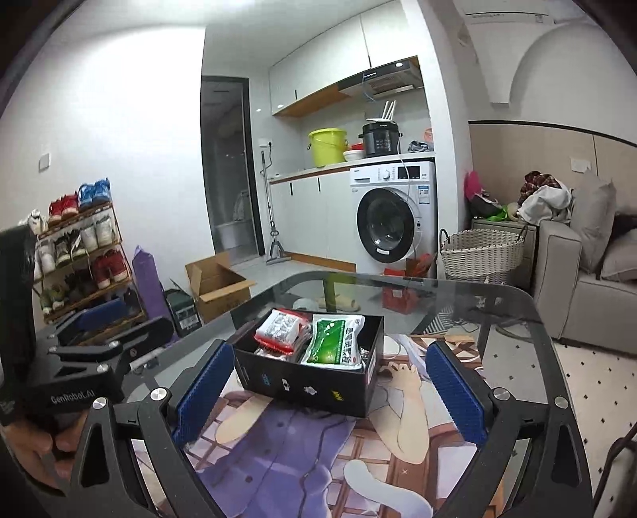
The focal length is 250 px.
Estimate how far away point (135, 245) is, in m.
1.131
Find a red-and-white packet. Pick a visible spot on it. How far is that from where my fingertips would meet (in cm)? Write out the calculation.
Where the fingertips would meet: at (333, 343), depth ≈ 12.9 cm
Red-and-white packet: at (279, 329), depth ≈ 30.3 cm
Ahead = object depth - fingertip depth = 30.3 - 12.9 = 17.4 cm
Right of the fingertips ≈ -6.7 cm
Down from the fingertips ≈ 3.2 cm
Total distance = √(ahead² + right² + down²) = √(17.4² + (-6.7)² + 3.2²) = 18.9 cm
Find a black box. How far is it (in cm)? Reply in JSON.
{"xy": [319, 383], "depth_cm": 24.6}
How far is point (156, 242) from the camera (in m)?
1.232
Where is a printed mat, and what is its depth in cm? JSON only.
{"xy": [287, 458], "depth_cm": 19.5}
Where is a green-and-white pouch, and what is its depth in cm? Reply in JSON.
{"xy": [337, 345], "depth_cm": 28.0}
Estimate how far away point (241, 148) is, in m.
2.130
